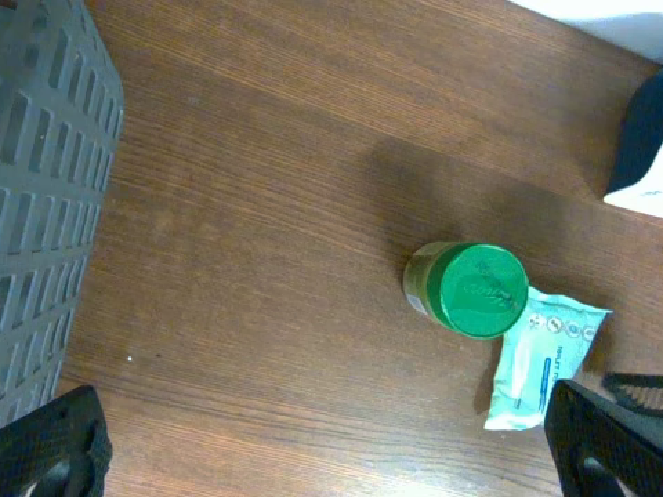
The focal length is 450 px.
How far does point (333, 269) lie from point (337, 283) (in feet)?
0.040

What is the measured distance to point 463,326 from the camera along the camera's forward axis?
0.310 m

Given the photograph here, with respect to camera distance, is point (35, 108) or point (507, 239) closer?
point (35, 108)

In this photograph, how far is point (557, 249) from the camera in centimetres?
41.1

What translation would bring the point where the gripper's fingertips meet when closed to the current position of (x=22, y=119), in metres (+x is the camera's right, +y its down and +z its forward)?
(-0.122, -0.086, 0.082)

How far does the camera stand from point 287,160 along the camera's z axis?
0.372 metres

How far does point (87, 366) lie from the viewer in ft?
1.147

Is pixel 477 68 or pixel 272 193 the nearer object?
pixel 272 193

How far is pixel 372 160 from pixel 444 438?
0.829 feet

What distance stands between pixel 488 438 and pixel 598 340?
13.9 centimetres

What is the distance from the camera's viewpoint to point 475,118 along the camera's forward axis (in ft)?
1.302

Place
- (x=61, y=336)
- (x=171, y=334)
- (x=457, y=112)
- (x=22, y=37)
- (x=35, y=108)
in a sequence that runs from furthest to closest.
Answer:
(x=457, y=112) > (x=171, y=334) > (x=61, y=336) > (x=35, y=108) > (x=22, y=37)

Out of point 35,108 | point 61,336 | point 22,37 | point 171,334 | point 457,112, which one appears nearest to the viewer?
point 22,37

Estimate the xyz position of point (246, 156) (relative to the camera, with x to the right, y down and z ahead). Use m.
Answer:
(-0.070, -0.075, 0.366)

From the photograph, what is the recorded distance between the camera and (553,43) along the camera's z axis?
0.407 m

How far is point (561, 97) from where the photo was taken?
0.409 meters

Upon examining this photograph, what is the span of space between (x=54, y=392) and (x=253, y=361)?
6.01 inches

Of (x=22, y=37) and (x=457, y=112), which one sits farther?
(x=457, y=112)

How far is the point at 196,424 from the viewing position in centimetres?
36.4

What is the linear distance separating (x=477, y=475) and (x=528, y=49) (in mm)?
388

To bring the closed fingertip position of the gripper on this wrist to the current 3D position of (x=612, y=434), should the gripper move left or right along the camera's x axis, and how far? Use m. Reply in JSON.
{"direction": "right", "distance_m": 0.048}

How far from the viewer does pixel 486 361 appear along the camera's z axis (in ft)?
1.320

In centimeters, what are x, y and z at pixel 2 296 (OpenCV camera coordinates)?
(-14.5, 2.1, 19.5)

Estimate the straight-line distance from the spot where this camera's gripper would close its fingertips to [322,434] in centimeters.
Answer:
31.1

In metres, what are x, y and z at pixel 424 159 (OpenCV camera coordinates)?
(0.081, -0.077, 0.390)

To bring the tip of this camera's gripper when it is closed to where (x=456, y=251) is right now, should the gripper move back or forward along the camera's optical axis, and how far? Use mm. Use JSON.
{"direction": "forward", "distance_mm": 218}

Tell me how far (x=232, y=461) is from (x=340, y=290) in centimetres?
16.8
